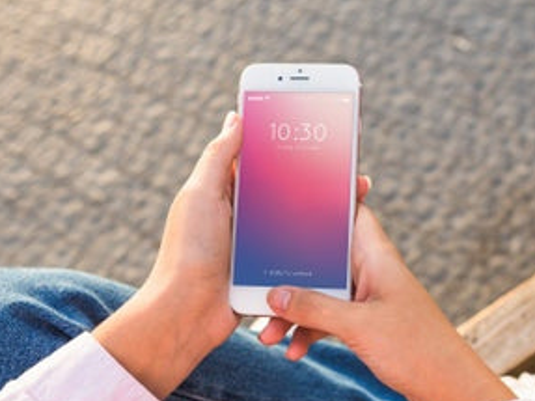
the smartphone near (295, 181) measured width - 71 mm.
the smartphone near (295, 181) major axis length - 152 mm.
